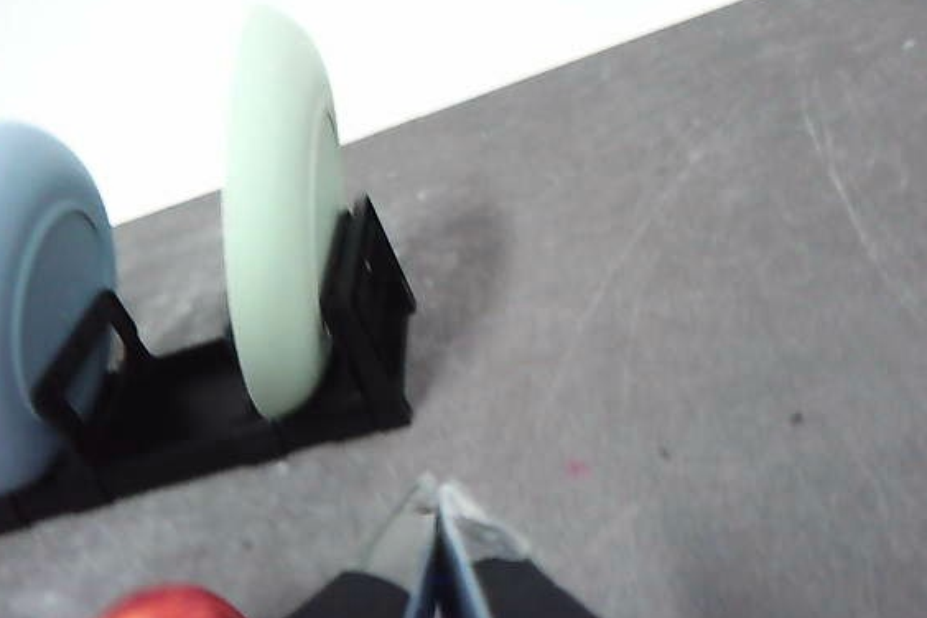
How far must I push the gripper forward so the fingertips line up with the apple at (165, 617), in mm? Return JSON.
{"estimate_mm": 88}

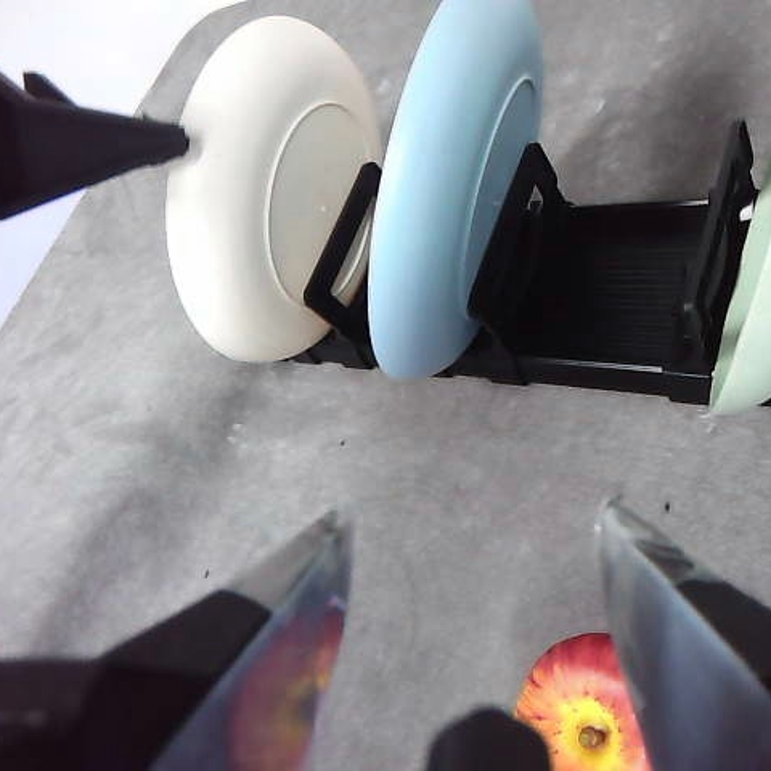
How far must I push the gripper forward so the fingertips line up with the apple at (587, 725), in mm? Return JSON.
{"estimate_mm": 84}

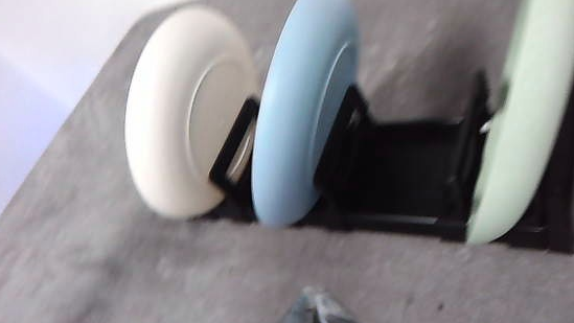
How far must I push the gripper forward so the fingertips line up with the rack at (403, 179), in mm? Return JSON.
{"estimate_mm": 293}

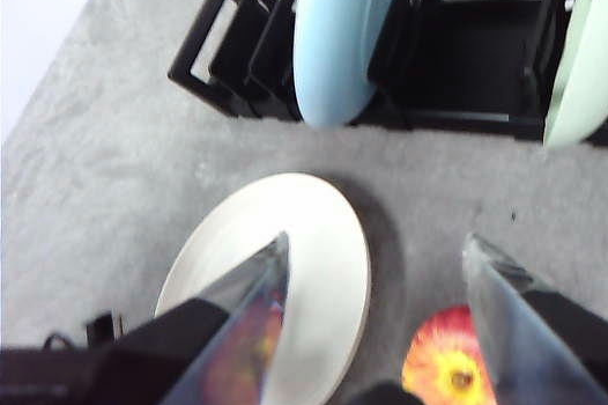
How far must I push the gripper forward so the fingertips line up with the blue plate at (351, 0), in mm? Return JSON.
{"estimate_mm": 179}

